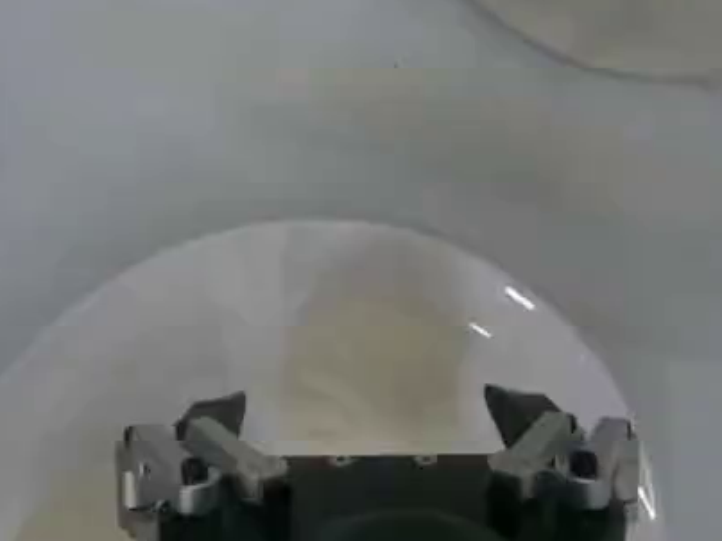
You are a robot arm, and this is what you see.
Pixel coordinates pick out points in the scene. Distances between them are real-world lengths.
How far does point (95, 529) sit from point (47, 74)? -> Around 18.9 cm.
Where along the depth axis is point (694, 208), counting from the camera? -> 30.0 cm, roughly.
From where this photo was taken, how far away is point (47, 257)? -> Depth: 23.7 cm.
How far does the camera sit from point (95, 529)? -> Looks like 22.9 cm.
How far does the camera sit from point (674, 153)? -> Point (674, 153) sits about 29.9 cm away.
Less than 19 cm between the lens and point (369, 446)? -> no
